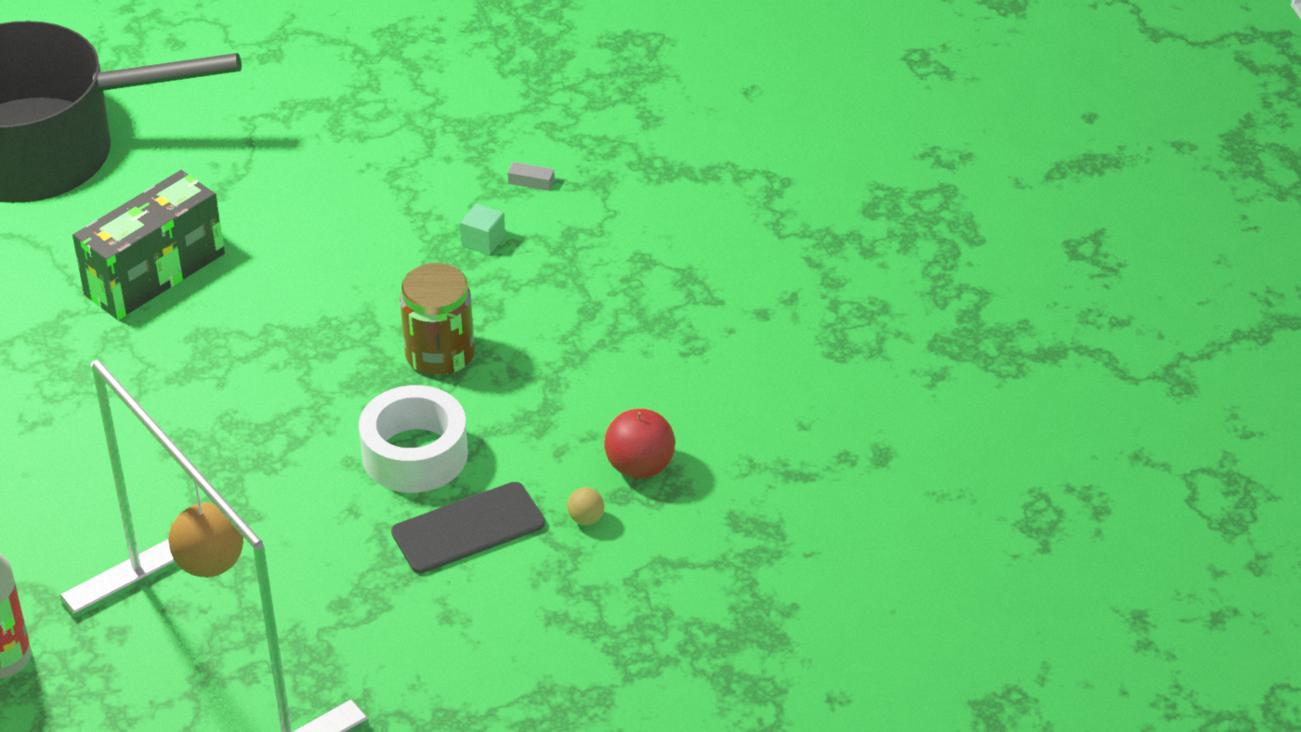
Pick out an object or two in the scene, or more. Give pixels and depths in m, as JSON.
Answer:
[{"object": "block", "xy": [482, 228], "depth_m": 3.239}]

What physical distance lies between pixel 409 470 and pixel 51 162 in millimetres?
650

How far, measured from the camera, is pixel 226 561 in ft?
8.680

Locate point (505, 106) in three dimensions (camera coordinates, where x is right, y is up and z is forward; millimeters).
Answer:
(-175, 312, 3456)

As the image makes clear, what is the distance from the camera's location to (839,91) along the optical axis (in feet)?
11.386

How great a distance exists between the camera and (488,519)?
2.953 m

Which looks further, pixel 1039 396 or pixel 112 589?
pixel 1039 396

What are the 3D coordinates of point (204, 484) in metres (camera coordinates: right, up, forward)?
(-0.401, -0.107, 2.589)

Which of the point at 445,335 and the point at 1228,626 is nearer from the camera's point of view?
the point at 1228,626

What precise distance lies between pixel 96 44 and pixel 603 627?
1149 mm

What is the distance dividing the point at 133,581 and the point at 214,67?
689mm

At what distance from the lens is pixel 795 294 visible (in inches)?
126.36

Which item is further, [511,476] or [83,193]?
[83,193]

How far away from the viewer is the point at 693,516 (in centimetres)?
296.5

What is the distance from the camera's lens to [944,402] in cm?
308.3

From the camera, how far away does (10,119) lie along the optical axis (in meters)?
3.440

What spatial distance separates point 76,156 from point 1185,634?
1.382m

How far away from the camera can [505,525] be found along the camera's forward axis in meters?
2.947
